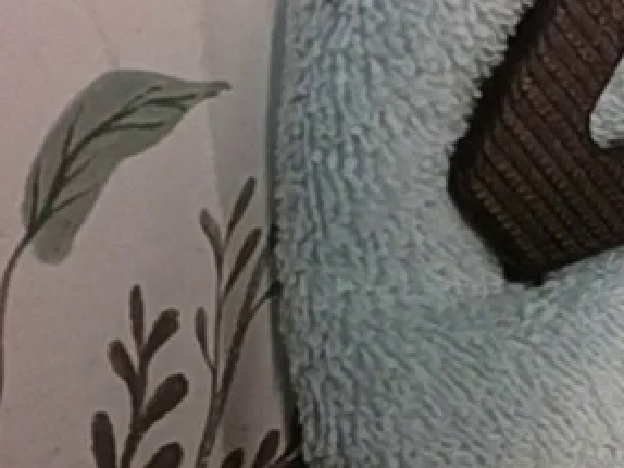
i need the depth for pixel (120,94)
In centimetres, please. around 7.5 cm
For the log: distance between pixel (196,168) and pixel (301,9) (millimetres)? around 21 mm
